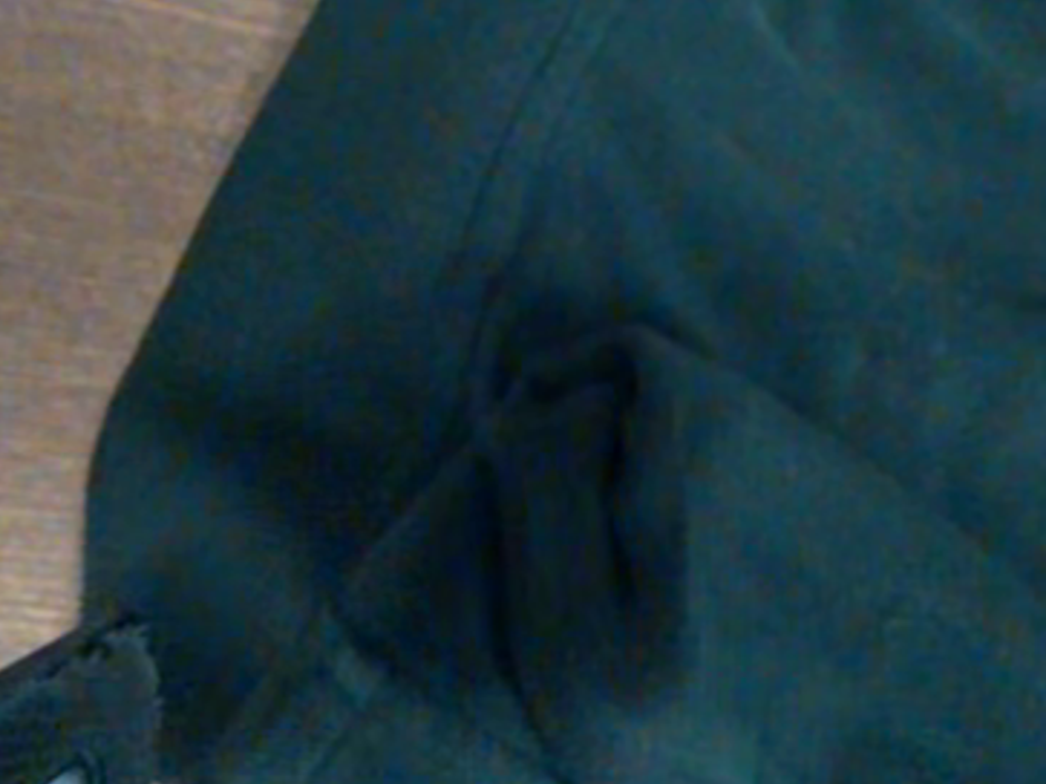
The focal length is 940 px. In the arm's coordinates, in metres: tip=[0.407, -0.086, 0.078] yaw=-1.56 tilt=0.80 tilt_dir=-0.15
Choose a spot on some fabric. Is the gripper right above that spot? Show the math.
Fabric: pixel (860, 286)
Spot straight below the gripper: (541, 652)
Error right in the image: about 0.068 m
Error up in the image: about 0.076 m
Image right, in the arm's axes = (cos(yaw), sin(yaw)) = (cos(-1.56), sin(-1.56)) = (0.011, -1.000)
Image up, in the arm's axes = (-sin(yaw), cos(yaw)) = (1.000, 0.011)
Move = error right * image right + error up * image up = 0.068 * (0.011, -1.000) + 0.076 * (1.000, 0.011) = (0.077, -0.067) m
Goal = tip + move = (0.407, -0.086) + (0.077, -0.067) = (0.484, -0.153) m
Distance to move = sqrt(0.077^2 + (-0.067)^2) = 0.102 m
Lined up (within 0.02 m)? 0.102 >= 0.02, so no
